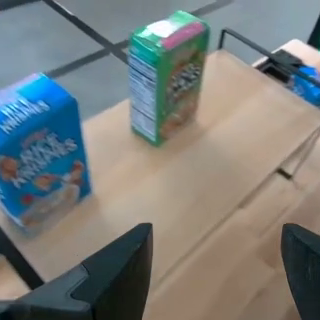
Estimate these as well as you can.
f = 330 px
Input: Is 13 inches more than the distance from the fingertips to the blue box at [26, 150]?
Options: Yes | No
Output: Yes
